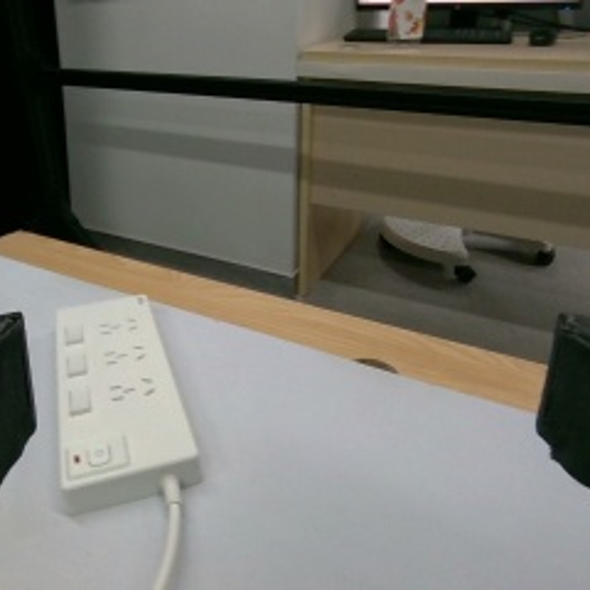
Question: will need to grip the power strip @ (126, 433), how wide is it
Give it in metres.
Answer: 0.082 metres.

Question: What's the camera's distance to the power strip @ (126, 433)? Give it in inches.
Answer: 13.9 inches.

